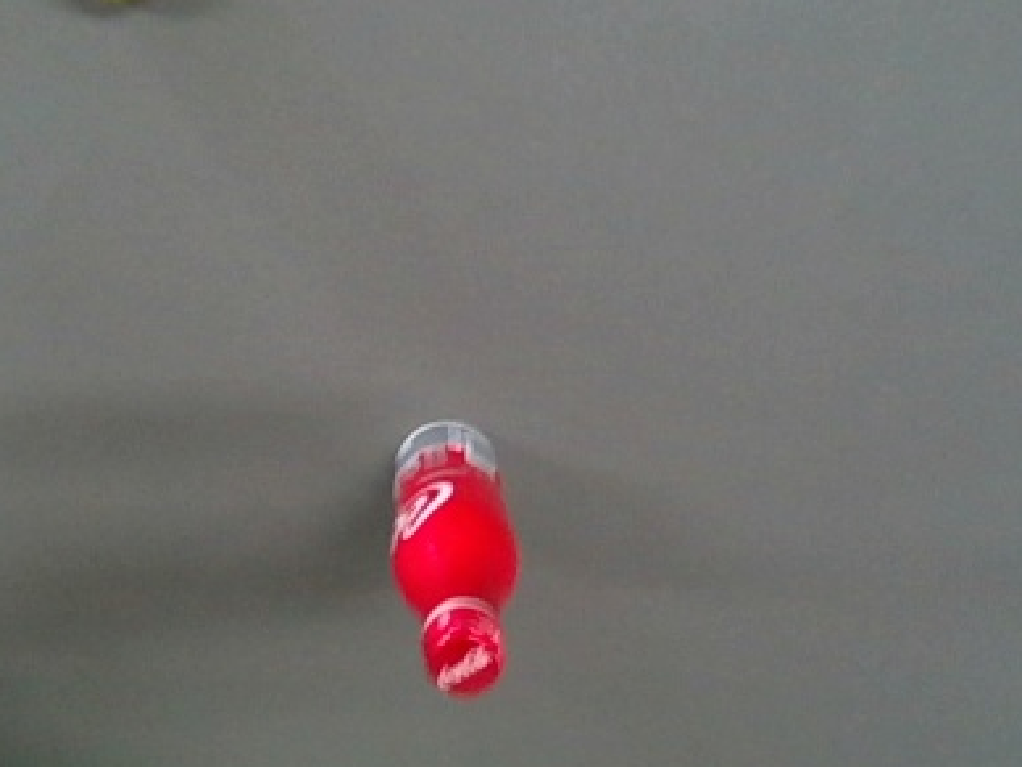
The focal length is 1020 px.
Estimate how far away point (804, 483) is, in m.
0.516
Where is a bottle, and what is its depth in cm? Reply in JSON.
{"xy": [451, 539], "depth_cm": 37.6}
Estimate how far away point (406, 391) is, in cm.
48.7
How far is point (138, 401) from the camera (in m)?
0.482
